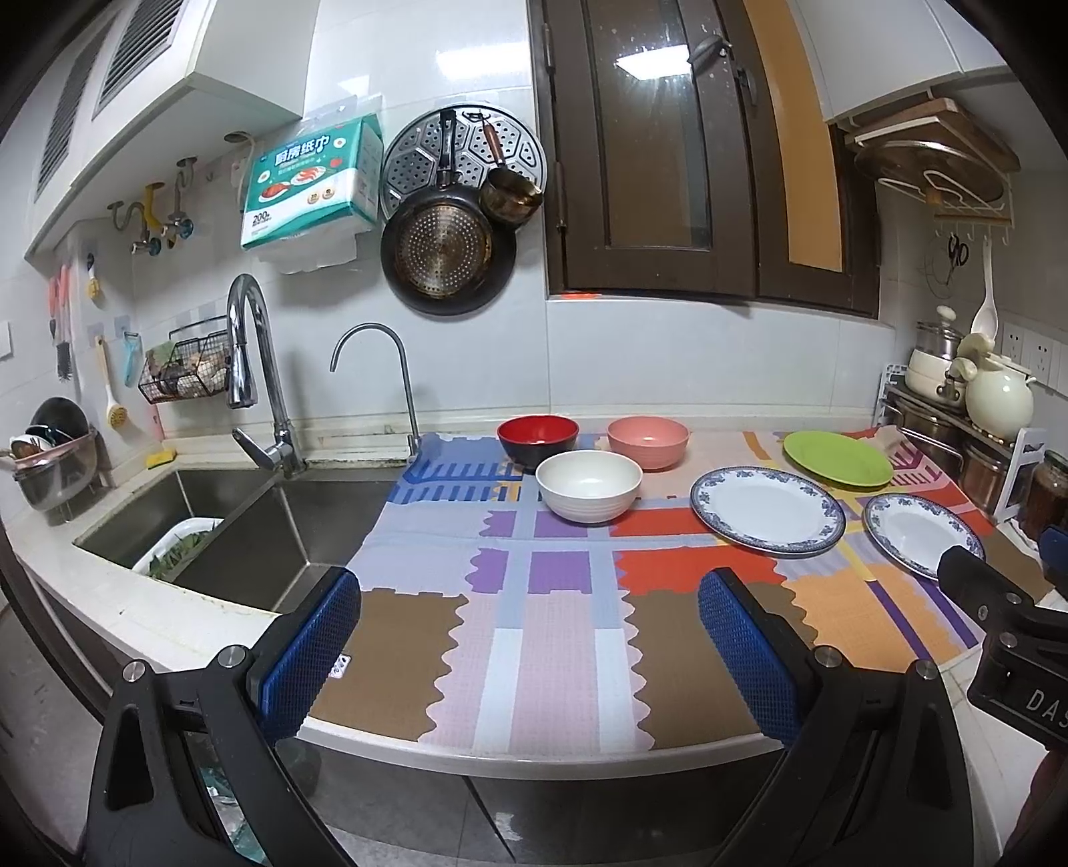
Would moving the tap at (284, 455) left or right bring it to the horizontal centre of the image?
Right
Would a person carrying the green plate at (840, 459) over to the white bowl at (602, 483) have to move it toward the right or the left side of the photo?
Left
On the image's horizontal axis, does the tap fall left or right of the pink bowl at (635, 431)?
Left
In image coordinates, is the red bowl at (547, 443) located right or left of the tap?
Right
